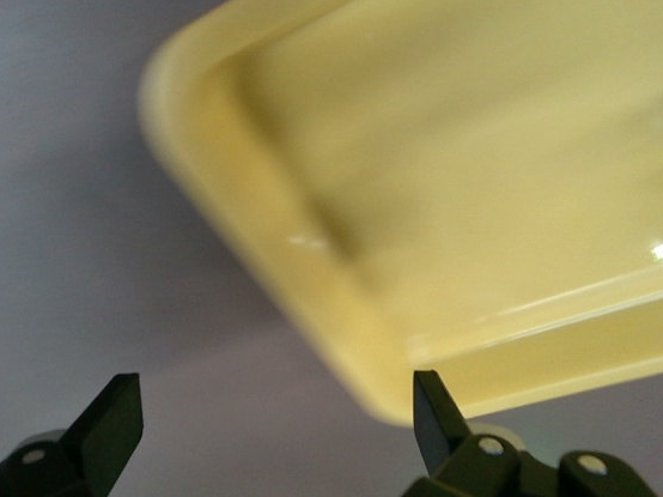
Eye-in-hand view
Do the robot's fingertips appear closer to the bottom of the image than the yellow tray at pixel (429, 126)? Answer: Yes.
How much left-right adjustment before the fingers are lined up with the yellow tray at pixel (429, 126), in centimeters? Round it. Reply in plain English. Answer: The lateral shift required before the jaws line up with the yellow tray at pixel (429, 126) is 6 cm to the right.
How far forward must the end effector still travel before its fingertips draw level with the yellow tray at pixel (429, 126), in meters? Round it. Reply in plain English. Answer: Projected onto the approach axis, the distance from the fingertips to the yellow tray at pixel (429, 126) comes to 0.04 m.
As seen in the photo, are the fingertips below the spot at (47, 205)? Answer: Yes.
